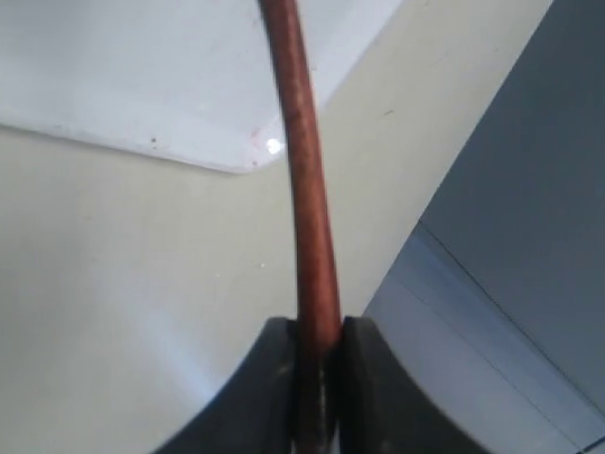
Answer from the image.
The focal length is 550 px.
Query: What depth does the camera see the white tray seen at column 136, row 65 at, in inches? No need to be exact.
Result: The z-distance from the camera to the white tray seen at column 136, row 65 is 8 in.
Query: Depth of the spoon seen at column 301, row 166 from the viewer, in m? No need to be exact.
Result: The estimated depth of the spoon seen at column 301, row 166 from the camera is 0.10 m.
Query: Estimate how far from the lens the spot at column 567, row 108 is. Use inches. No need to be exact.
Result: The z-distance from the camera to the spot at column 567, row 108 is 30 in.
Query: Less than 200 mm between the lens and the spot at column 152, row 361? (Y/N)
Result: N
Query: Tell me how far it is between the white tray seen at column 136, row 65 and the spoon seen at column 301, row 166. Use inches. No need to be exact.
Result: The segment joining the white tray seen at column 136, row 65 and the spoon seen at column 301, row 166 has a length of 5 in.
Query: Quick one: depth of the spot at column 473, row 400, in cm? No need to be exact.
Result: The spot at column 473, row 400 is at a depth of 112 cm.
